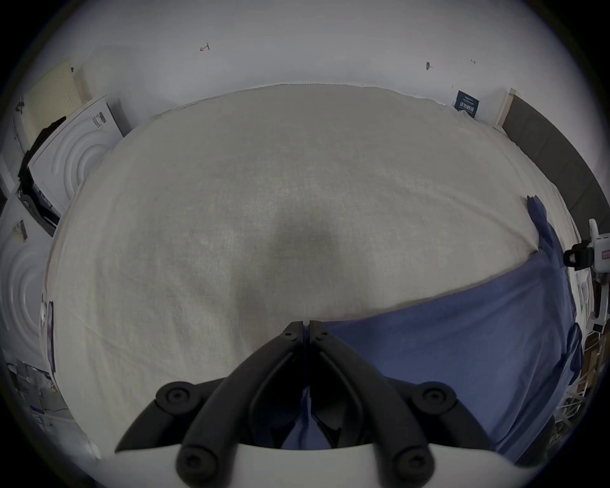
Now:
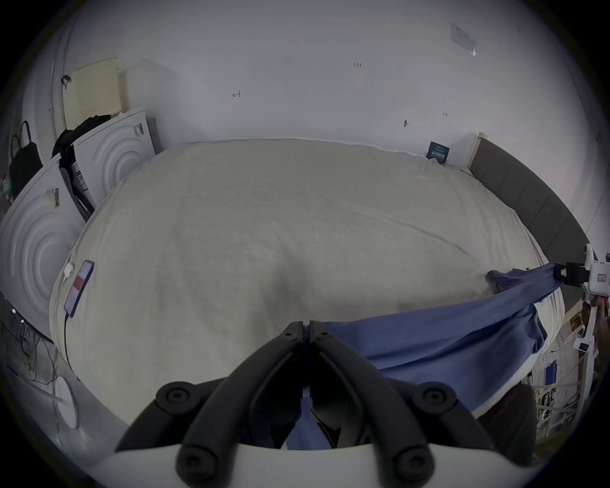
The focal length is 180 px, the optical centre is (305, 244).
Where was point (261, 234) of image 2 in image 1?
[151, 220]
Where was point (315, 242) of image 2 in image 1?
[273, 246]
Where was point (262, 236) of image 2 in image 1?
[152, 226]
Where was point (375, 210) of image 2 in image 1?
[414, 167]
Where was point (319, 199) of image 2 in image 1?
[302, 130]
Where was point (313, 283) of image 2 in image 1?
hidden
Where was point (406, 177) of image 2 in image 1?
[441, 125]
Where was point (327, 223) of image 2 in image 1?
[313, 187]
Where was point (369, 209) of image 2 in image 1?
[405, 164]
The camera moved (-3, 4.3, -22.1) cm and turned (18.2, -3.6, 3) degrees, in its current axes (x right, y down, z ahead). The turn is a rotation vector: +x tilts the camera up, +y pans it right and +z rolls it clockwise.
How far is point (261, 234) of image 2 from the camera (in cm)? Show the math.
Match in image 1: (151, 220)
Lens distortion: too large to triangulate
Estimated depth ≈ 33.6 cm
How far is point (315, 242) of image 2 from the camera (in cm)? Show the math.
Match in image 1: (273, 246)
Lens distortion: small
With the camera's turn undone = (273, 246) rotated by (-18.2, 3.6, -3) degrees = (285, 307)
Parallax in y = 307 - 242 = 65 px
Pixels from centre = 307 - 244 = 63 px
Depth = (focal length × move down - pixels from centre × move ahead) / parallax = (180 × 4.3 - 63 × (-22.1)) / 65 = (774 - (-1392.3)) / 65 = 2166.3 / 65 = 33.3 cm
